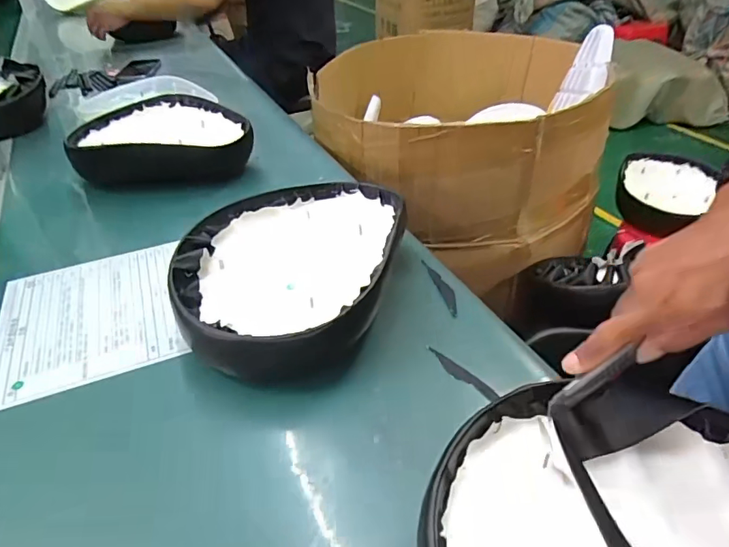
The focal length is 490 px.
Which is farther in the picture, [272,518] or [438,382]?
[438,382]

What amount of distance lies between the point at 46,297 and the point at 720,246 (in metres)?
0.638

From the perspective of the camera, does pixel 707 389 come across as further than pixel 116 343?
No

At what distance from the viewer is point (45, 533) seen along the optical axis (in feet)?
1.170

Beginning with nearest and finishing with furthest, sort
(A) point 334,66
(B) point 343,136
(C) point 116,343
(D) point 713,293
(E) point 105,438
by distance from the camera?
(D) point 713,293, (E) point 105,438, (C) point 116,343, (B) point 343,136, (A) point 334,66

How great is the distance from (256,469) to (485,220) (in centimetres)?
64.4

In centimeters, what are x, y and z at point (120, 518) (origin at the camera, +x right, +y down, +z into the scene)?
(-18.0, 18.1, 36.5)

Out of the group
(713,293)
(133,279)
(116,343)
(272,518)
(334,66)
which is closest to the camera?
(713,293)

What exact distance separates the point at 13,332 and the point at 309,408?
1.121 feet

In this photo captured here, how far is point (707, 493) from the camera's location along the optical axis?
320 mm

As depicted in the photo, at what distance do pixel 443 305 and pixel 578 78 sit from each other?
0.863m

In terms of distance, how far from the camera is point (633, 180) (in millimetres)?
1139

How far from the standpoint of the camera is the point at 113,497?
1.236 feet

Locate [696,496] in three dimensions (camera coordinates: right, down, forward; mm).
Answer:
(214, 143, 318)

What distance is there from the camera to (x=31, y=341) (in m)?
0.514

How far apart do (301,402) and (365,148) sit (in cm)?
53.0

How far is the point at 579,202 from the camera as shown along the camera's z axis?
3.293 ft

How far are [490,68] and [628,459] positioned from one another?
4.287 feet

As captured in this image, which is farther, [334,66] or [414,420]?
[334,66]

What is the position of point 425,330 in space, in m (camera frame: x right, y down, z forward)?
(0.063, 0.059, 0.509)

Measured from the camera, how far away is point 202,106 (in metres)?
0.837

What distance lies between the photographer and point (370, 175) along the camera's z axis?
0.875 meters

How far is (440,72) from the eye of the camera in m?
1.369
